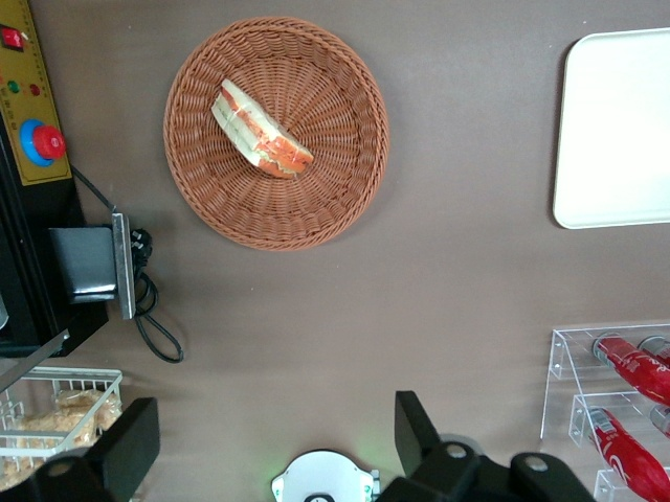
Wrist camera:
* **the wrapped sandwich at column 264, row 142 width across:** 0.056m
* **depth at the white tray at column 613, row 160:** 0.586m
